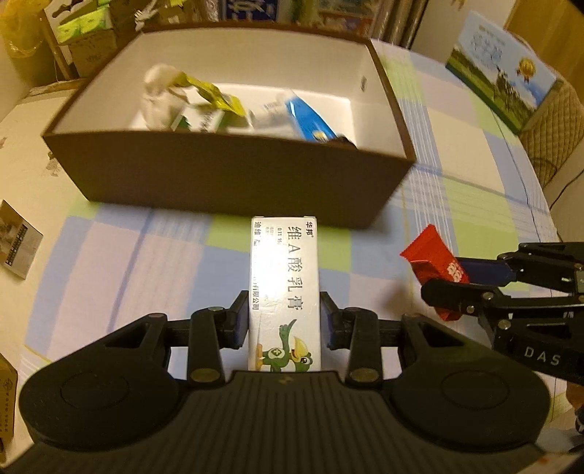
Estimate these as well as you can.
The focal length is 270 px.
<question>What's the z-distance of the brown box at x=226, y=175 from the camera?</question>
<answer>22.2 centimeters.</answer>
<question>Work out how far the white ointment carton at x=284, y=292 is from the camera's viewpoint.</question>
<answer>14.2 centimeters.</answer>
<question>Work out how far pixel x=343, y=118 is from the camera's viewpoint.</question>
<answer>37.7 centimeters.</answer>
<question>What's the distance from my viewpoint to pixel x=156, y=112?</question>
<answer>29.2 centimeters.</answer>
